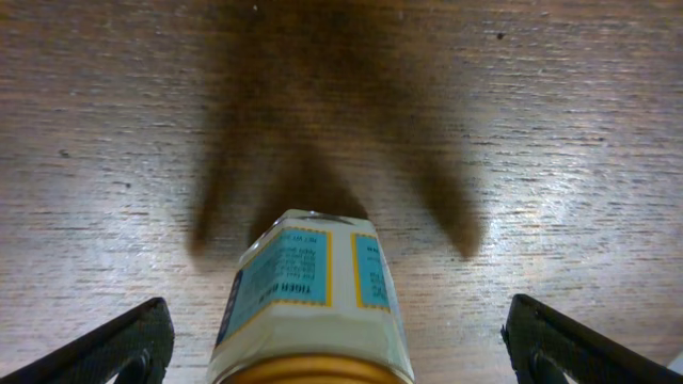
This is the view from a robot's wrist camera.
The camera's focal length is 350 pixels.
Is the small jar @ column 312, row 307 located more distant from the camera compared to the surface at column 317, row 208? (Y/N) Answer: N.
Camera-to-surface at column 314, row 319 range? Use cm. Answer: 6.2 cm.
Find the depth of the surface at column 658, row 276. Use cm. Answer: 11.1 cm.
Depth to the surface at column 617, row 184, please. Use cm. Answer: 9.1 cm.
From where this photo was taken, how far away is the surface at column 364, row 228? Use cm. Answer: 8.9 cm.
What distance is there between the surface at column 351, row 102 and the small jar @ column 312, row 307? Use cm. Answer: 4.4 cm.
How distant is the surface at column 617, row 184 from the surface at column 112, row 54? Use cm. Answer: 12.5 cm.
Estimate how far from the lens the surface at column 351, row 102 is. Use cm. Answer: 7.7 cm.
